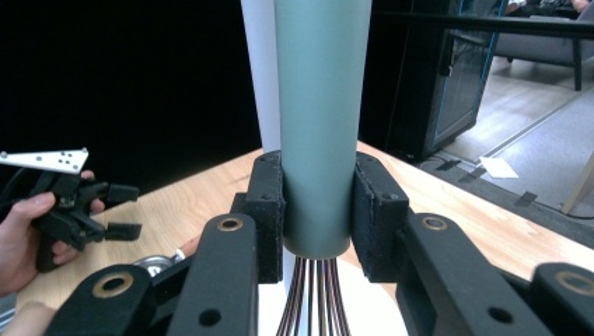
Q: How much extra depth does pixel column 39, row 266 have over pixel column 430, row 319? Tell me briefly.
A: The gap is 32.5 cm.
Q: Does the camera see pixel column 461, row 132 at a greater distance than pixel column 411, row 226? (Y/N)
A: Y
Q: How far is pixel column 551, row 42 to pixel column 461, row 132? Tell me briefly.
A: It comes to 129.6 cm.
